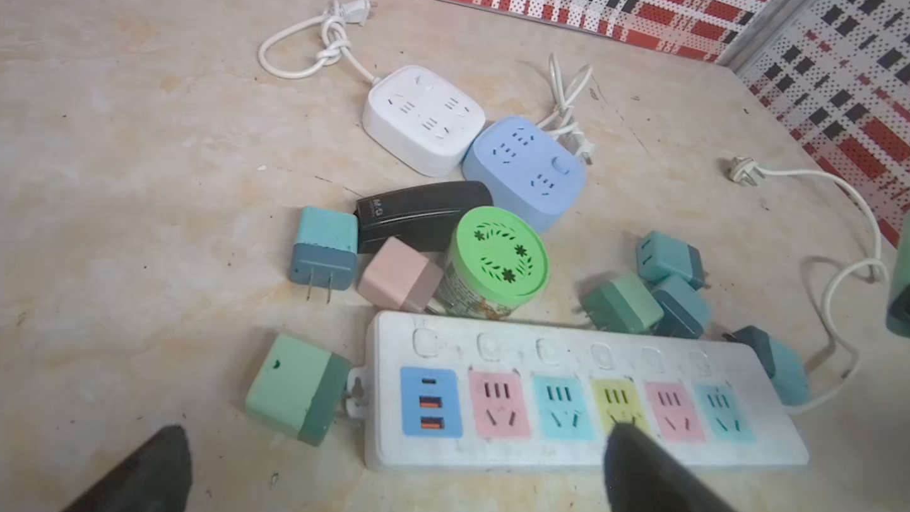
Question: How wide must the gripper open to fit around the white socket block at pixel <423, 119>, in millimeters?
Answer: Something like 98 mm.

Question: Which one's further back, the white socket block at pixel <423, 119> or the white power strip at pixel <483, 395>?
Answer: The white socket block is the more distant one.

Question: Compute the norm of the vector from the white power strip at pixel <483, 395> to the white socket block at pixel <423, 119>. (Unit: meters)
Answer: Straight line: 0.220 m.

